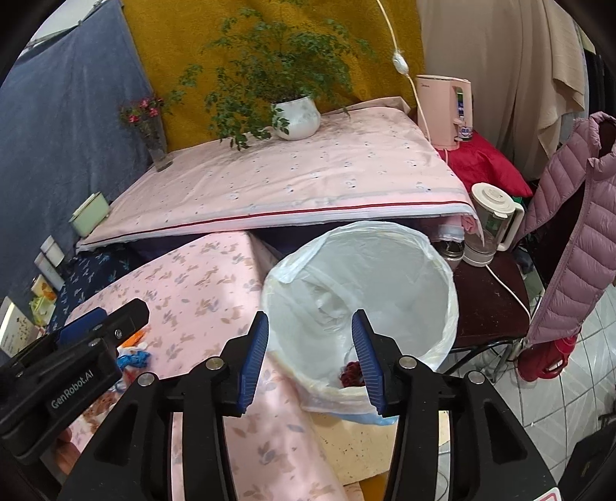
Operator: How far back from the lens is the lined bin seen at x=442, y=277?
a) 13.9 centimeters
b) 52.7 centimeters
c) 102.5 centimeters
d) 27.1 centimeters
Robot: d)
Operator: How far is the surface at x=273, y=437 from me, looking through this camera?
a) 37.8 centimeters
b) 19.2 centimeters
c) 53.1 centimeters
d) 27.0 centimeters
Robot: b)
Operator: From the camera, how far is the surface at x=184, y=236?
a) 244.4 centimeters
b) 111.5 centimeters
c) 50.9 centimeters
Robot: c)
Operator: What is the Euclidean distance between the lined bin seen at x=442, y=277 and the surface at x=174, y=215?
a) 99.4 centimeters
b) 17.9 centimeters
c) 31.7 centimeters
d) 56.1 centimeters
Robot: d)
